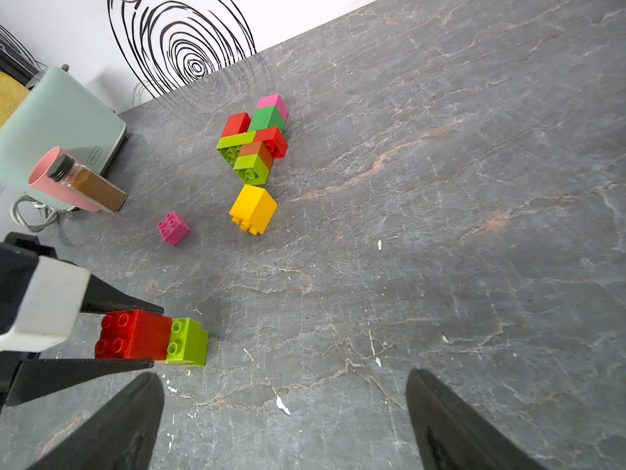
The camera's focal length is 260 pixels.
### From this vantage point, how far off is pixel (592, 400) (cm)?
~16.3 cm

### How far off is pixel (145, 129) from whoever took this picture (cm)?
~55.1 cm

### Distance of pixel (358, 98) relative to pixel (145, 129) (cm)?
~48.8 cm

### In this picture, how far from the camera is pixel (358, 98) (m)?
~0.336 m

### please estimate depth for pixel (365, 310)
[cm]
~22.4 cm

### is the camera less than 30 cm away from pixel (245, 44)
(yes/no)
no

